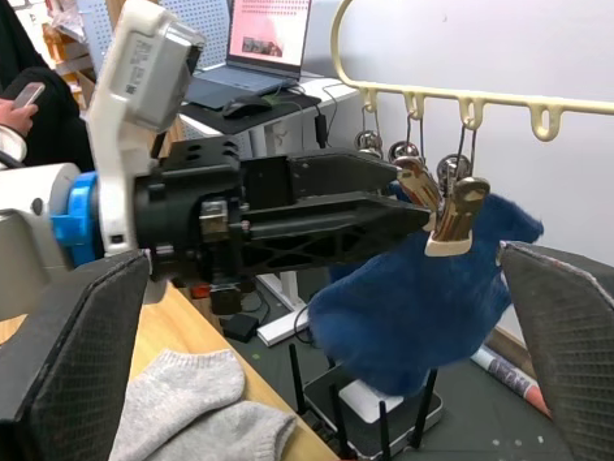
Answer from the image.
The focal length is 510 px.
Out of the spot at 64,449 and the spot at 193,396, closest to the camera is the spot at 64,449.
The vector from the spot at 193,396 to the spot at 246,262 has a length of 25.3 centimeters.
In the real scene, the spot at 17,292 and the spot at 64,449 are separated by 15.2 centimeters, point to point.
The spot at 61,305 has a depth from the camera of 7.3 centimeters.
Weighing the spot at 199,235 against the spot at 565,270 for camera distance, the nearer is the spot at 565,270.
